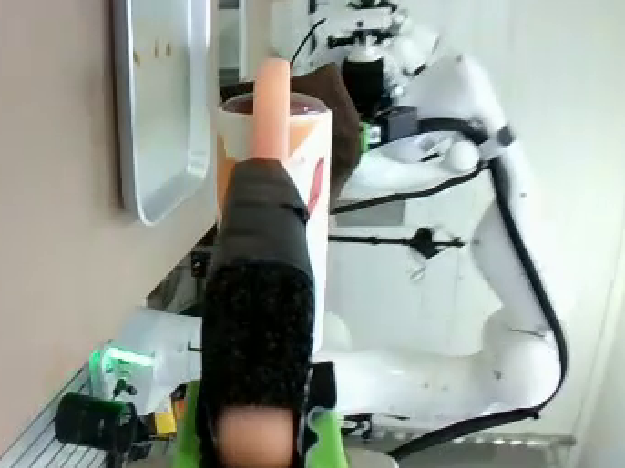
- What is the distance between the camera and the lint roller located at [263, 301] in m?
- 0.098 m.
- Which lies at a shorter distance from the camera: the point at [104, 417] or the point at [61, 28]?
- The point at [61, 28].
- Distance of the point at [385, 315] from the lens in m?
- 3.968 m.
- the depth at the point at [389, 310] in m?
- 3.954 m.
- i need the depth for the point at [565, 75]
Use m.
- 3.600 m.
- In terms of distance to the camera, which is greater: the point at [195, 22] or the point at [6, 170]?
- The point at [195, 22].
